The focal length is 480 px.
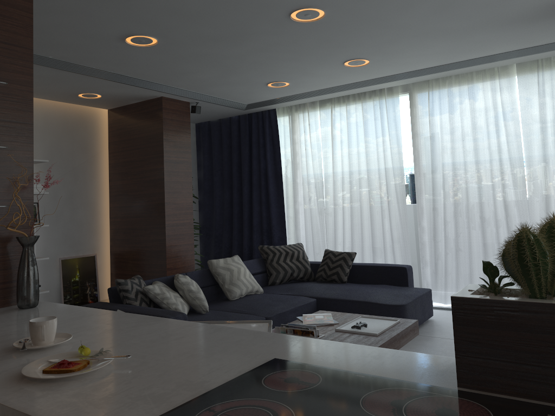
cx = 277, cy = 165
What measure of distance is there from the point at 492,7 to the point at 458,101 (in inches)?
78.4

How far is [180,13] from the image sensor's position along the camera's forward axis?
10.9 ft

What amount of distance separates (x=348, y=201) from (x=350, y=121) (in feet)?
3.38

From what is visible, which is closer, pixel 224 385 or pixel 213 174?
pixel 224 385

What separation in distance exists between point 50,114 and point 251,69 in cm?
268

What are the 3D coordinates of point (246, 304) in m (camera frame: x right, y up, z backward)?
(-0.28, -1.26, -4.32)

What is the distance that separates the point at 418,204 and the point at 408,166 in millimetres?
479

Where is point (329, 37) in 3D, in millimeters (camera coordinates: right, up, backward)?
(426, 1051, -3938)

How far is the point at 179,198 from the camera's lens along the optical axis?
18.9 feet

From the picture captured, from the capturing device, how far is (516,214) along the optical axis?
496 centimetres

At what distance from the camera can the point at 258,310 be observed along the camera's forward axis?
13.4 feet

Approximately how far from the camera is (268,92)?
18.8 feet

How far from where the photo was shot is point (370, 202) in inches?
232

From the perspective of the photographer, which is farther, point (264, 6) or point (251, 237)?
point (251, 237)

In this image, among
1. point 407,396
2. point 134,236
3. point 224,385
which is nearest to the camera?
point 407,396

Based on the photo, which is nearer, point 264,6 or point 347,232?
point 264,6

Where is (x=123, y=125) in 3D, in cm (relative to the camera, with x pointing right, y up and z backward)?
(-196, 51, -607)

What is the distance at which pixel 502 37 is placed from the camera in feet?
13.6

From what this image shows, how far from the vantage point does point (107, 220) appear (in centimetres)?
627

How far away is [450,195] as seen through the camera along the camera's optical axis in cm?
538

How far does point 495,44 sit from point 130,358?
162 inches

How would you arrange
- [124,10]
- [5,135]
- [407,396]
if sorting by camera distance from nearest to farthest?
1. [407,396]
2. [5,135]
3. [124,10]

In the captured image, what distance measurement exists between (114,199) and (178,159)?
1.05 metres
